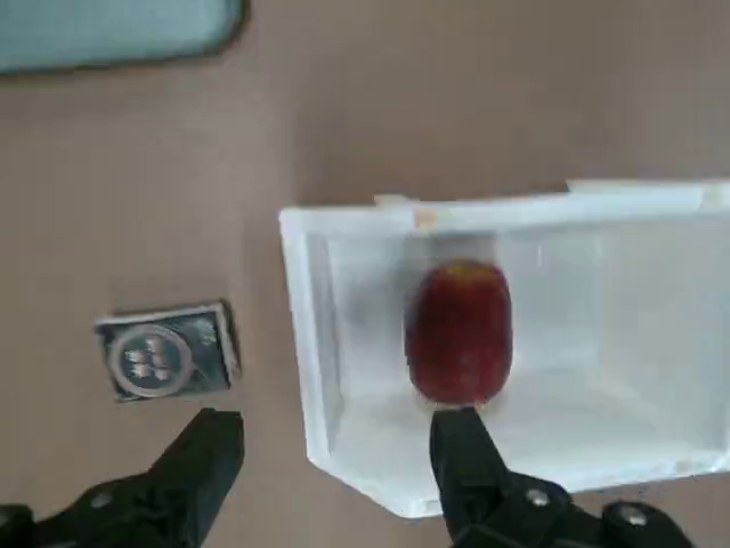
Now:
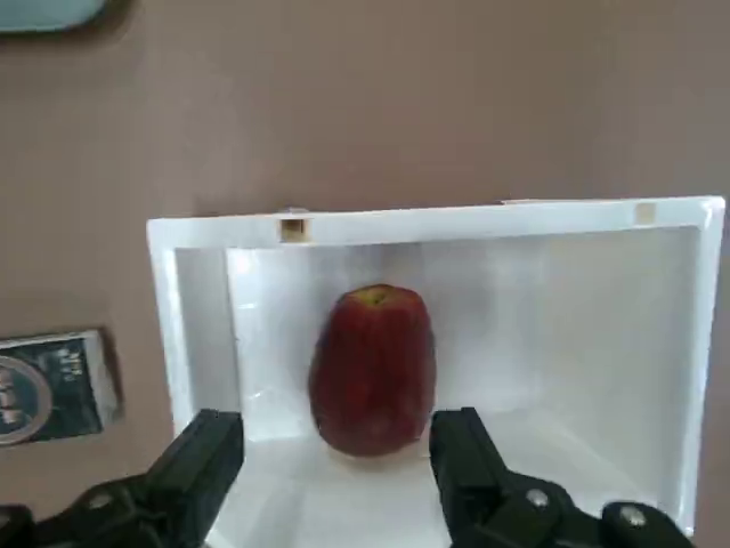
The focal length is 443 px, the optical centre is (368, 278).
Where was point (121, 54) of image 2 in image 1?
[238, 66]
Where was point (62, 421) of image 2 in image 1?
[201, 380]
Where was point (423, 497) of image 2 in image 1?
[506, 438]
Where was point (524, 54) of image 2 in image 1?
[589, 48]
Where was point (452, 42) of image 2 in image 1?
[524, 41]
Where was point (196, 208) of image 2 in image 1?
[301, 197]
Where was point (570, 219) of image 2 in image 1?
[645, 206]
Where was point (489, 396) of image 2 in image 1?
[551, 357]
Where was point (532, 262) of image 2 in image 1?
[592, 237]
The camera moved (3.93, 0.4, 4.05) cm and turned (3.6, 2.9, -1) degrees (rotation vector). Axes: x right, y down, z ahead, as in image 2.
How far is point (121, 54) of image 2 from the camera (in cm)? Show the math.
Same point in image 1: (238, 66)
Lens distortion: small
Corrected for the turn = (238, 66) rotated by (-3.6, -2.9, 1) degrees = (221, 94)
Parallax in x = 221 - 121 = 100 px
Pixels from centre = 221 - 368 = -147 px
Depth = (focal length * move right - pixels from centre * move ahead) / parallax = (443 * 3.93 - (-147) * 4.05) / 100 = (1740.99 - (-595.35)) / 100 = 2336.34 / 100 = 23.4 cm
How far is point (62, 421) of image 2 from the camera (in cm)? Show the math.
Same point in image 1: (201, 380)
Lens distortion: small
Corrected for the turn = (201, 380) rotated by (-3.6, -2.9, 1) degrees = (170, 409)
Parallax in x = 170 - 62 = 108 px
Pixels from centre = 170 - 368 = -198 px
Depth = (focal length * move right - pixels from centre * move ahead) / parallax = (443 * 3.93 - (-198) * 4.05) / 108 = (1740.99 - (-801.9)) / 108 = 2542.89 / 108 = 23.5 cm
